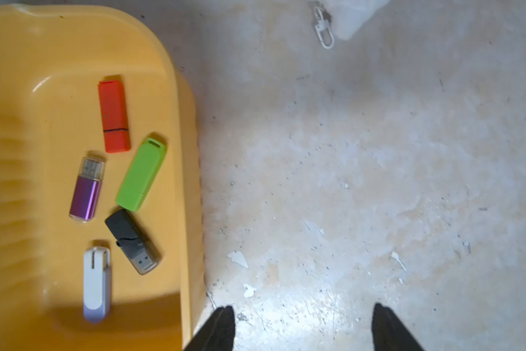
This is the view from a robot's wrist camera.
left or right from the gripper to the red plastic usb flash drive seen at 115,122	left
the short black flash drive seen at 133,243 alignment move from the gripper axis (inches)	5.3 left and 2.2 down
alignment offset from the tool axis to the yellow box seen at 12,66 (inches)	8.2 left and 2.8 up
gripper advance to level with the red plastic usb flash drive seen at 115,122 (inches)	5.9
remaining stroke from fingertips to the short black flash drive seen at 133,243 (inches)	4.3
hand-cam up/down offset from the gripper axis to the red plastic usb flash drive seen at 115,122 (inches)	1.1 up
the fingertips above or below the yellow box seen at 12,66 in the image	below
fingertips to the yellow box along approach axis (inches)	5.5
